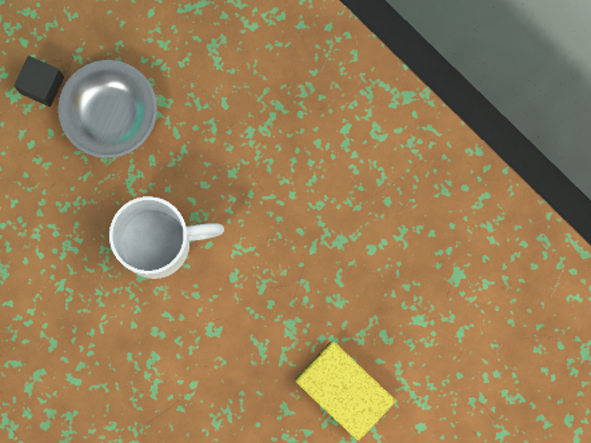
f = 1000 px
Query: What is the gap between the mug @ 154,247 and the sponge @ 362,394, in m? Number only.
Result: 0.16
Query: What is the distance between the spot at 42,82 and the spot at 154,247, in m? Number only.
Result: 0.21
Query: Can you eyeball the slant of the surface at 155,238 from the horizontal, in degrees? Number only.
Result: 0
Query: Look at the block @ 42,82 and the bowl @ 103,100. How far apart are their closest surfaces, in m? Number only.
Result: 0.01
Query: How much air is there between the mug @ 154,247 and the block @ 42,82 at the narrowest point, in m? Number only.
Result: 0.15
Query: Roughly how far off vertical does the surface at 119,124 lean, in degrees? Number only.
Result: 90
